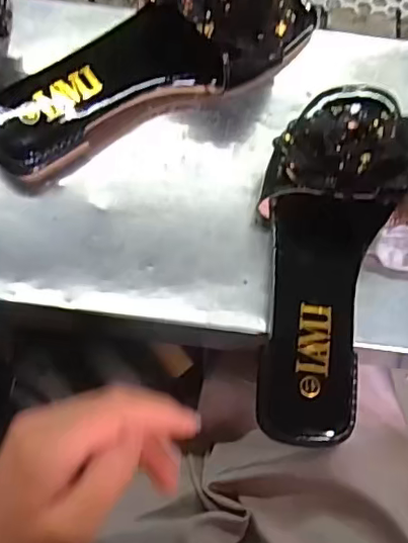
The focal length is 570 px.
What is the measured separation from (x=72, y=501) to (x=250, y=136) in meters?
0.288

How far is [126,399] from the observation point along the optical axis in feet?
0.913

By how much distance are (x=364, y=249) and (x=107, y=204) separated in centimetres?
18.1

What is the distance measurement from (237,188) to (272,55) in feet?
0.305

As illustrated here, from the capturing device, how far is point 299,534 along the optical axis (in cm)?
39.1

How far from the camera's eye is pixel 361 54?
1.514ft

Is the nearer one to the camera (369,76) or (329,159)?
(329,159)

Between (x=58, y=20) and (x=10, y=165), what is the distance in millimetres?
132

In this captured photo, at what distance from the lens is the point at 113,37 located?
1.408 ft

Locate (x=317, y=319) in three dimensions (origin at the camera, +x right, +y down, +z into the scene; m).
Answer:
(0.074, 0.032, 0.373)

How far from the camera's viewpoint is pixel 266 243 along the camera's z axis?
15.87 inches

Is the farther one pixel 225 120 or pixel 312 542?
pixel 225 120

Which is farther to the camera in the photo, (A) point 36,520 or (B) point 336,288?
(B) point 336,288

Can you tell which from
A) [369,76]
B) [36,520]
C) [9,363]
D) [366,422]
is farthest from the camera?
[9,363]

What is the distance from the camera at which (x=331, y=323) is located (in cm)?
37.3

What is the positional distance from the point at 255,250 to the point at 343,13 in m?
0.244

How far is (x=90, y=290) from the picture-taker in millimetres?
383

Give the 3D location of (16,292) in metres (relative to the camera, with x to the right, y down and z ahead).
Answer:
(-0.126, 0.015, 0.375)

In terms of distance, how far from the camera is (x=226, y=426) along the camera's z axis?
1.467ft

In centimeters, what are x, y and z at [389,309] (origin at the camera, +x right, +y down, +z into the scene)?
(12.6, 2.7, 39.2)

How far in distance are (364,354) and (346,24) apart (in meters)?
0.280

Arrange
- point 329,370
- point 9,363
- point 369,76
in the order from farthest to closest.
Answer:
1. point 9,363
2. point 369,76
3. point 329,370

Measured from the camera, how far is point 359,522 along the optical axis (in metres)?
0.389
